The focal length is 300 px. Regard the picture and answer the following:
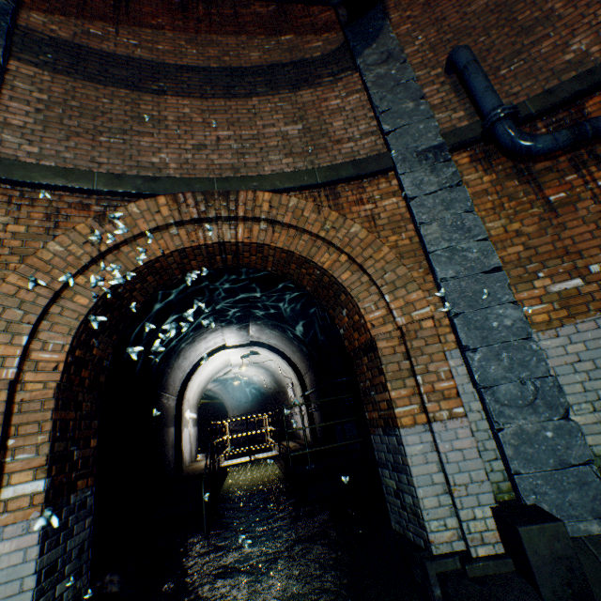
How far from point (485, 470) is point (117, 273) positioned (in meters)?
3.41

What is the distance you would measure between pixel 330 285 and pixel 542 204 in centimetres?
264

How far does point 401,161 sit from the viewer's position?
3971 millimetres

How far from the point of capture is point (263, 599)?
3652 millimetres

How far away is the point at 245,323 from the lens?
8.84 m

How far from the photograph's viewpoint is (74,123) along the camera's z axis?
3908 mm

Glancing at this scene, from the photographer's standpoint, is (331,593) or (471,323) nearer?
(471,323)

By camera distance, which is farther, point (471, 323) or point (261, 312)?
point (261, 312)

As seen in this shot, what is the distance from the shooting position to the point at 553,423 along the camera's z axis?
2.74m

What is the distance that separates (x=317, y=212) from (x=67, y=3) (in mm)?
5248

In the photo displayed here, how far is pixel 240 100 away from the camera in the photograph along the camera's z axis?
4.82 m

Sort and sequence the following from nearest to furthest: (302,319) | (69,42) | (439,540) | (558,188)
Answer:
(439,540) < (558,188) < (69,42) < (302,319)

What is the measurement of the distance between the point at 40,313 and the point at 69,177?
5.52 ft

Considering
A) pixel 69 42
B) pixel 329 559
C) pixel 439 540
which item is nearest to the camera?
pixel 439 540

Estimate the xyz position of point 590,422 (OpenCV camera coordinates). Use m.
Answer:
(2.73, 1.14, 2.83)

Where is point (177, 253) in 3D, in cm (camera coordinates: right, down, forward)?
(-154, -59, 377)

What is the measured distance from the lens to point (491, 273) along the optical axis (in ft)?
10.7

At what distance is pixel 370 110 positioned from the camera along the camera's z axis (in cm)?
459

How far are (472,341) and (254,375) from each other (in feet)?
48.5

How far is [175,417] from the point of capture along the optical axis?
9758 mm

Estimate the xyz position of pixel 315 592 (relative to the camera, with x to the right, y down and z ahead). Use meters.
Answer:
(0.19, 3.49, 3.60)

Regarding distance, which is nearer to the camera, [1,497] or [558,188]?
[1,497]

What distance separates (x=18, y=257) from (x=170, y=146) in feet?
7.67
